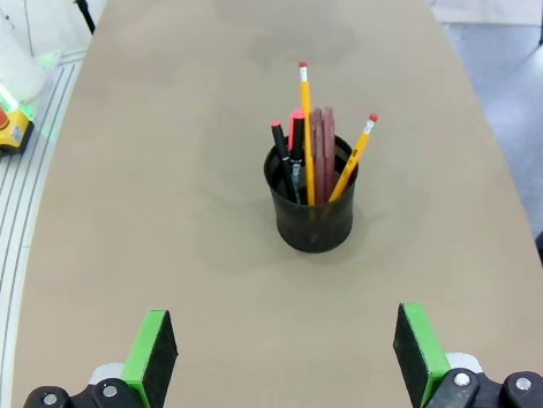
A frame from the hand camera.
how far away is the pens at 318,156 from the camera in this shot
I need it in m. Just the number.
0.38

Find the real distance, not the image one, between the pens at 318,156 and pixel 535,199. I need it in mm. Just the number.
1441

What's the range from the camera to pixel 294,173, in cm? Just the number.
40

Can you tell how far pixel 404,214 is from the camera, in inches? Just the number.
17

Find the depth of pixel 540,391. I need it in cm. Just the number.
9

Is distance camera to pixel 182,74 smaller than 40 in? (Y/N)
Y

